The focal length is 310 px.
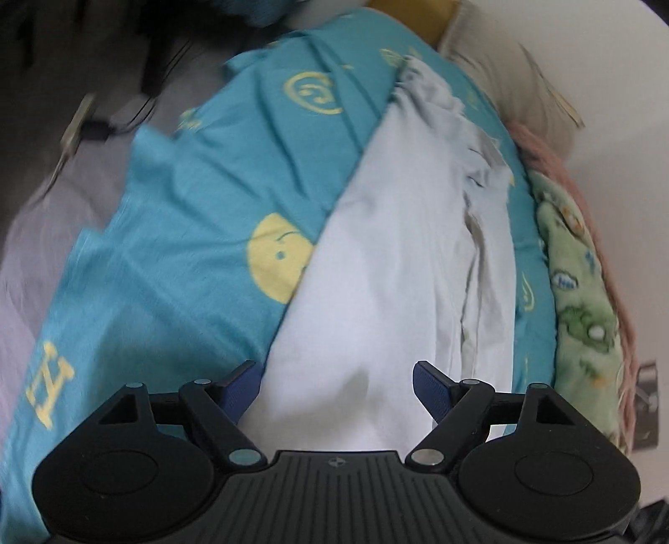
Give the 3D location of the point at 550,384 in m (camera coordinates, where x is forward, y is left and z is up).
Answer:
(0.484, -0.415, -0.180)

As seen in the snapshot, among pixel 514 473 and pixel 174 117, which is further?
pixel 174 117

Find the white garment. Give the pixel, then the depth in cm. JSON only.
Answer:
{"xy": [402, 260], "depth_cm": 27.1}

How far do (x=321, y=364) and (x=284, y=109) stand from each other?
9.56 inches

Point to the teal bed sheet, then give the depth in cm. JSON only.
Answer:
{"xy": [201, 201], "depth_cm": 19.0}

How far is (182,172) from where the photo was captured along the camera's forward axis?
0.19 meters

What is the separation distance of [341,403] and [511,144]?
0.96 meters

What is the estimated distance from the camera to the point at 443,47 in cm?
67.9

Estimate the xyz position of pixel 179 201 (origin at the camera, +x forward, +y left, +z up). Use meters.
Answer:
(0.186, 0.108, 0.062)

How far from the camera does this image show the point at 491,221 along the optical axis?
40.7 centimetres

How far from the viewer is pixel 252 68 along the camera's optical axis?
260 mm

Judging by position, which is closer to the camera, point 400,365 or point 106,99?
point 400,365

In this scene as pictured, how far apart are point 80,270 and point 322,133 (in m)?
0.25

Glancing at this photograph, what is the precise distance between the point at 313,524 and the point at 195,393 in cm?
6.2

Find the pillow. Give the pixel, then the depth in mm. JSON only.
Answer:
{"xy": [514, 80], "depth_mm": 692}

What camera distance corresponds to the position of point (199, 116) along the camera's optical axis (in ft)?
0.77

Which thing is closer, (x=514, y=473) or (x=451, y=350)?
(x=514, y=473)

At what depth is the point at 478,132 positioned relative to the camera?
1.557ft

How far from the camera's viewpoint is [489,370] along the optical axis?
272 mm

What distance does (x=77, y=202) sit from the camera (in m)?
0.45
